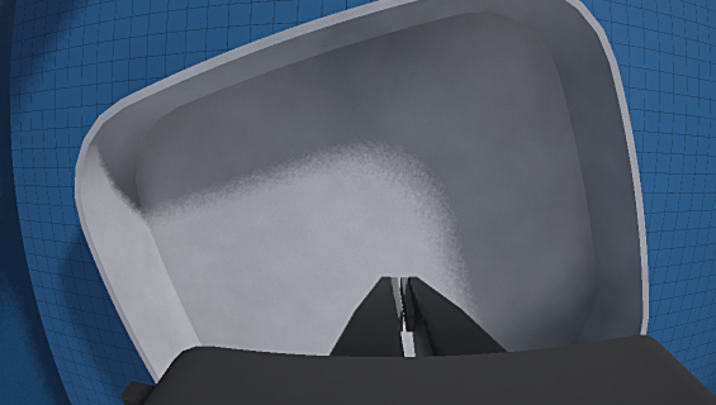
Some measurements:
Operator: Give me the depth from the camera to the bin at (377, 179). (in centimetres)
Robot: Approx. 21 centimetres
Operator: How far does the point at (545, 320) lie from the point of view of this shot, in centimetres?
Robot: Approx. 23 centimetres
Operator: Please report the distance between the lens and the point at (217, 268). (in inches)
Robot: Approx. 9 inches
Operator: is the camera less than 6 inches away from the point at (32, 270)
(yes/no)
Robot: No
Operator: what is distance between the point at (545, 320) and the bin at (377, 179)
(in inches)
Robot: Approx. 5 inches
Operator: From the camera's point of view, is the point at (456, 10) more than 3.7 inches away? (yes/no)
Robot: Yes
